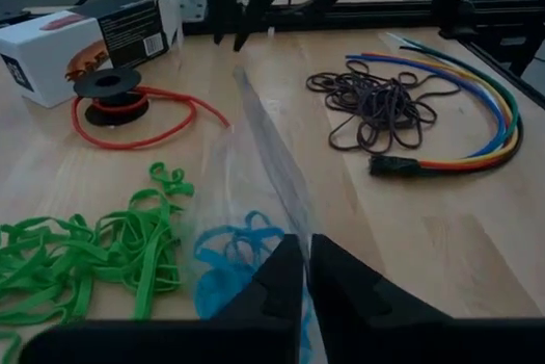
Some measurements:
**Looking at a transparency of this image from the side where it reads correctly, is the box near column 111, row 32 to the right or left?**
left

**If only the gripper can be moved, which way, right or left, should it go in the camera image to line up with the black spool?**
left

**A person stands in front of the camera, facing it. Which of their hands, right or left, is farther from the black spool?**
left

**After spinning the image a half circle, would the box near column 111, row 32 lie left or right of centre?**
right

